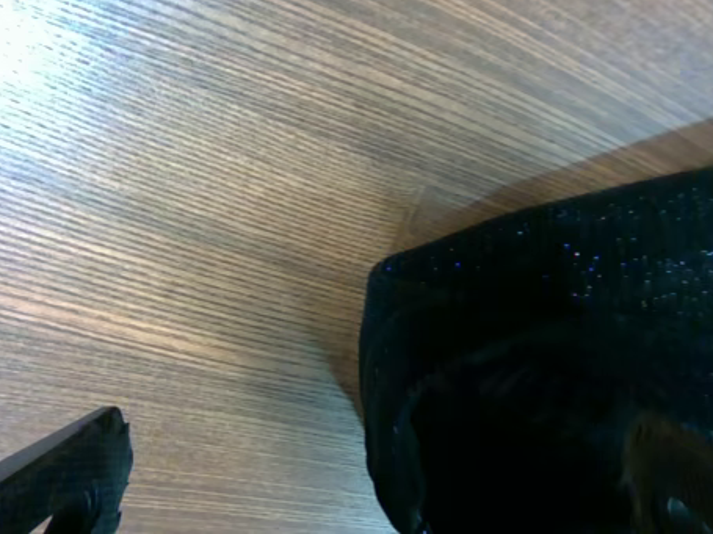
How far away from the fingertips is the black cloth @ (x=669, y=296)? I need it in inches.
approximately 6.7 inches
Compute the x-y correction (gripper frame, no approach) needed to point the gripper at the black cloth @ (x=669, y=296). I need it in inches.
right 4.8 inches and down 1.5 inches
